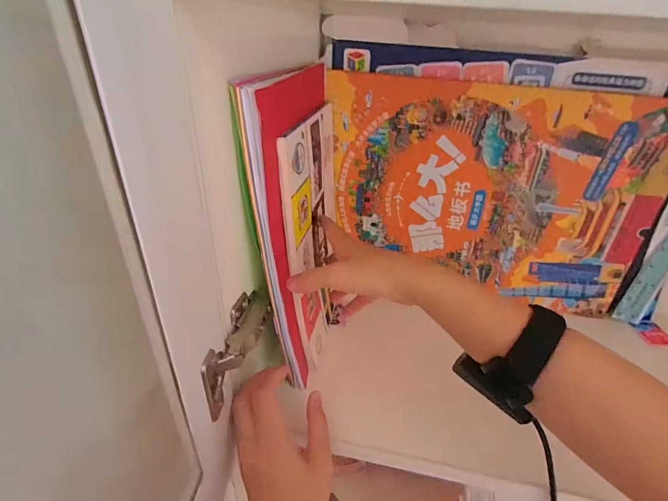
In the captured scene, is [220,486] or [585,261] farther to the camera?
[585,261]

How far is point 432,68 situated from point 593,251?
310mm

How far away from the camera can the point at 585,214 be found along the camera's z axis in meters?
0.45

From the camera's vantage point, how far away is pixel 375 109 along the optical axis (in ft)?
1.47

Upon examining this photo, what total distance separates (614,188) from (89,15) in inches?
19.98

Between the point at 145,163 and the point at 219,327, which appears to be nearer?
the point at 145,163

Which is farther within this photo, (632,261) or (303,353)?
(632,261)

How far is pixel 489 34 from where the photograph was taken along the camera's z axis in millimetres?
393

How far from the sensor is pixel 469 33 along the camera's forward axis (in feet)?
1.31

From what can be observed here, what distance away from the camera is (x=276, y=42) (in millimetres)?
434

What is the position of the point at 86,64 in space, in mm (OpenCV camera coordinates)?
(-90, -68, 143)

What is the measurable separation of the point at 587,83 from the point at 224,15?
0.39 metres

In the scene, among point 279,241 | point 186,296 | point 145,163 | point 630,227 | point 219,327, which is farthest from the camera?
point 630,227

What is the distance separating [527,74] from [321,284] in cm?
32.6

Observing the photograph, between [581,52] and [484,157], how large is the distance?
14.2 centimetres

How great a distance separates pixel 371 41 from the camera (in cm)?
42.5

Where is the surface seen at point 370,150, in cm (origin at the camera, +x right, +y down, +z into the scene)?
(4.7, -12.8, 47.5)

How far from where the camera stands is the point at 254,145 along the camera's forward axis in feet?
0.90

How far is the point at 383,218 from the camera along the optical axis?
0.52m

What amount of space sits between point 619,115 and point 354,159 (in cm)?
29.9

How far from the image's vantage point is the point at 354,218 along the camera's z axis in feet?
1.74

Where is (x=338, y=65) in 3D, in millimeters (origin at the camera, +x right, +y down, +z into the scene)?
(7, -219, 445)

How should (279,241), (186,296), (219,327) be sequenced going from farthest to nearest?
(279,241)
(219,327)
(186,296)
